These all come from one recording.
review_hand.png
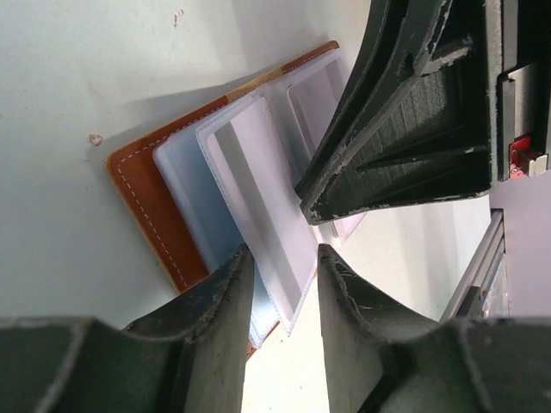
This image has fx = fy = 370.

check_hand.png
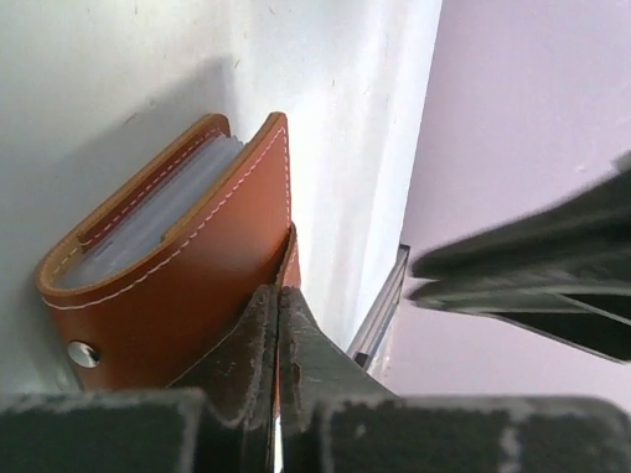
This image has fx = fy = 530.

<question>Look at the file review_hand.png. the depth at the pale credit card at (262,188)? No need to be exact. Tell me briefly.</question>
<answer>Roughly 152 mm from the viewpoint.</answer>
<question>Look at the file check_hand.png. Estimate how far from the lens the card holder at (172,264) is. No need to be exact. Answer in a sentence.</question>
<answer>Its depth is about 104 mm.</answer>
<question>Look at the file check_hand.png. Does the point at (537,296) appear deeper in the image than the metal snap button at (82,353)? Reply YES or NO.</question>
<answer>YES</answer>
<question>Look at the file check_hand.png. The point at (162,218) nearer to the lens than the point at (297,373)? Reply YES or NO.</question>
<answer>NO</answer>
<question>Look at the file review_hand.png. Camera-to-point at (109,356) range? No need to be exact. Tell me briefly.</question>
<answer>37 mm or so.</answer>
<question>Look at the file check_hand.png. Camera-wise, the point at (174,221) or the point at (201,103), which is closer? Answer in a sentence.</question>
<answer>It's the point at (174,221).</answer>
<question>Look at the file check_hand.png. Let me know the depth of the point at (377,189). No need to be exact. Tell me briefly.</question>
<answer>Around 400 mm.</answer>
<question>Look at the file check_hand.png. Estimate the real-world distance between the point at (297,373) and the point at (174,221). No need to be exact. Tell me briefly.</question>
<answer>49 mm</answer>
